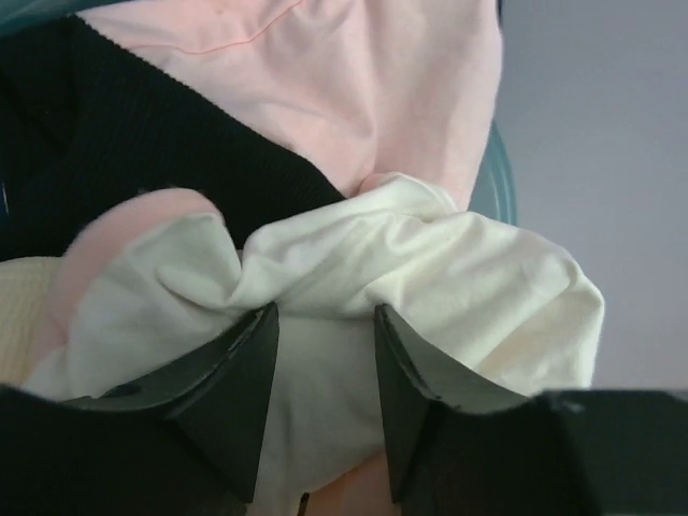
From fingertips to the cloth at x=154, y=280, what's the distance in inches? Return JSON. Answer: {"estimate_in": 2.5}
